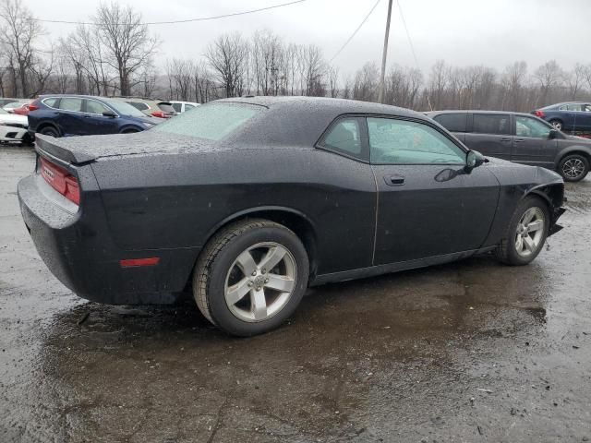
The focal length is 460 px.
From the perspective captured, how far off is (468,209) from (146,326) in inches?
104

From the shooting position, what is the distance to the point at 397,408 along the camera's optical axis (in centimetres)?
227

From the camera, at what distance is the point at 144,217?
2.46 metres

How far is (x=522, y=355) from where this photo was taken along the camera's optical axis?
282 centimetres

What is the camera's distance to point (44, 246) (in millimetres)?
2617

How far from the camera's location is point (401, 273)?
165 inches

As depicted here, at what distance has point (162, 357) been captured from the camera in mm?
2668

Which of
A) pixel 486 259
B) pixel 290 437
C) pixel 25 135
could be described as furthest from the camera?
pixel 25 135

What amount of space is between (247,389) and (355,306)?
1.30m

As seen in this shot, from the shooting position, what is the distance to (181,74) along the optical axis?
56.2m

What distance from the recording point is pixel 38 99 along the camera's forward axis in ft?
43.1

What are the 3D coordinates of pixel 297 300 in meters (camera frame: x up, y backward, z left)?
(-0.52, -3.07, -0.02)

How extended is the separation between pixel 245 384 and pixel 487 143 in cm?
951

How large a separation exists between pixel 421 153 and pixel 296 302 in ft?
5.25

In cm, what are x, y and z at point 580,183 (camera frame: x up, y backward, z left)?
(93, -1127, -692)

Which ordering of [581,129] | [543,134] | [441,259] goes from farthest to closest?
[581,129] → [543,134] → [441,259]

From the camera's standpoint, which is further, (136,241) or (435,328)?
(435,328)

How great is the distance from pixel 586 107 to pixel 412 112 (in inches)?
795

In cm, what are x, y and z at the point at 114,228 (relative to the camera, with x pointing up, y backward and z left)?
(-4, -241, 94)

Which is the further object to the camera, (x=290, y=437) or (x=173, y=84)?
(x=173, y=84)

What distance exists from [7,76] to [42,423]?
59.0m

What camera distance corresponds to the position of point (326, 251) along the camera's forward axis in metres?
3.16

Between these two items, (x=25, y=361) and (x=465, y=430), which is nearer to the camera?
(x=465, y=430)
